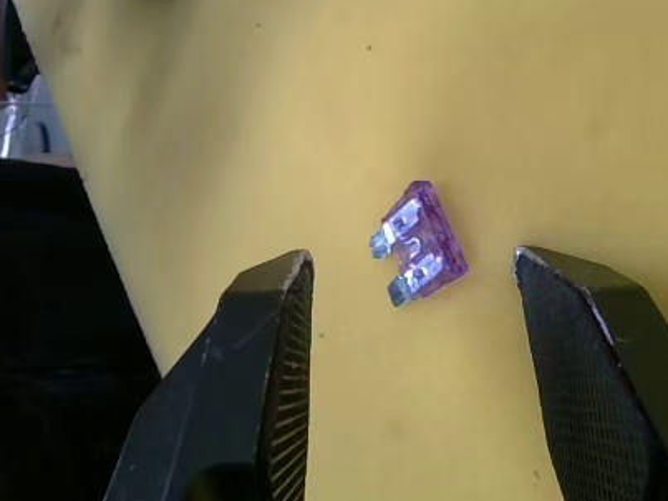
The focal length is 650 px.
The purple fuse at 418,248 lies at roughly 11.2 cm from the camera.
Straight-line distance, the purple fuse at 418,248 to the surface at 508,329: 2.0 cm.
The surface at 421,306 sits 12.1 cm from the camera.
Taking depth into account, the surface at 307,420 and the surface at 262,87 are 10.0 cm apart.
Of the two, the surface at 534,87 and the surface at 556,281, the farther is the surface at 534,87.
Relative to the camera, the surface at 262,87 sits at a depth of 16.3 cm.
